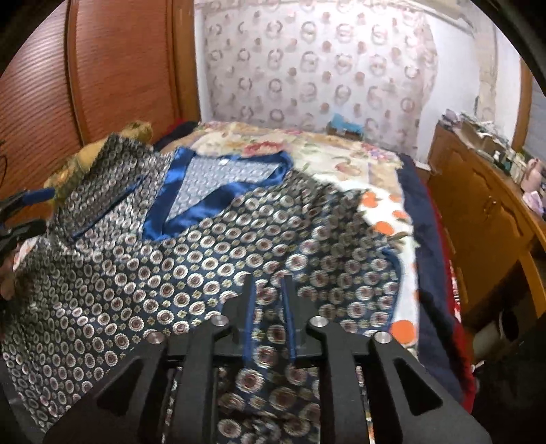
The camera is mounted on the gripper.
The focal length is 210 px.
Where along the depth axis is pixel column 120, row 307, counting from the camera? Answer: 15.0 cm.
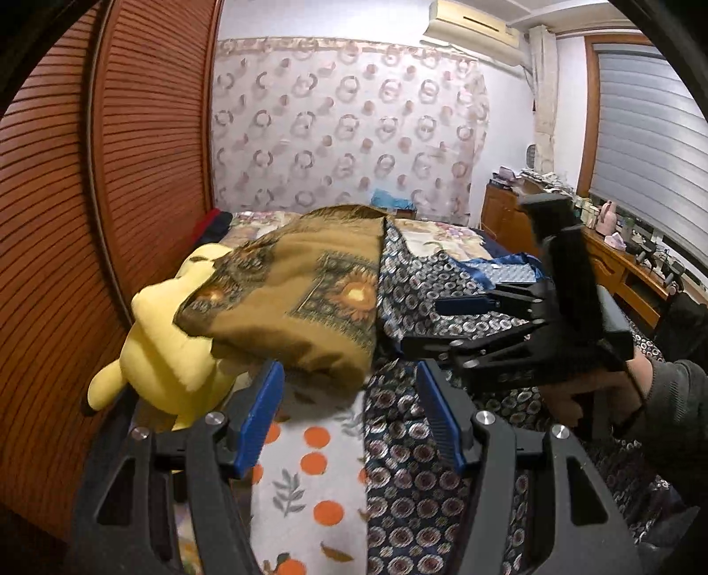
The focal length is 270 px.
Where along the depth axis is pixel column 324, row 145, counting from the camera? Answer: 183.6 cm.
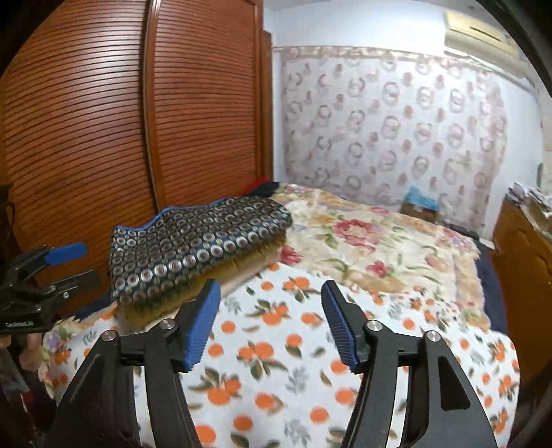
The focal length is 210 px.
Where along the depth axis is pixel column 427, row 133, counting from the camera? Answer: 130.6 cm.
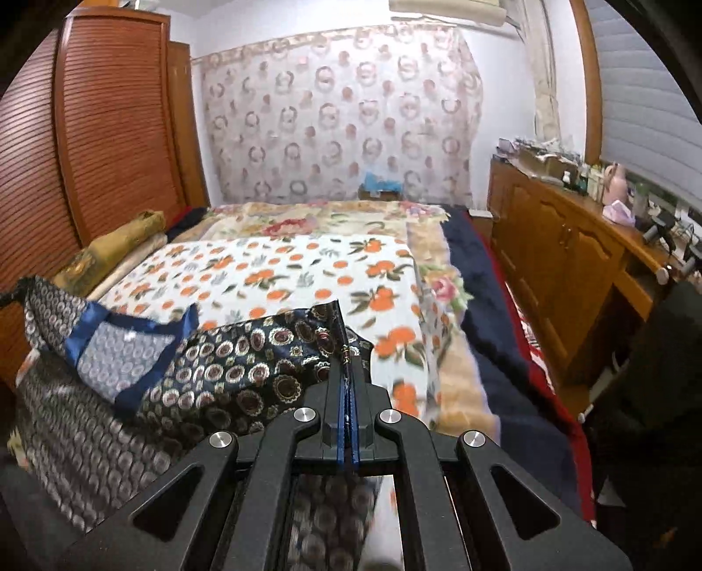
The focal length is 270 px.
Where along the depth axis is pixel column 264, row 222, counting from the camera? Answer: 135.6 cm.
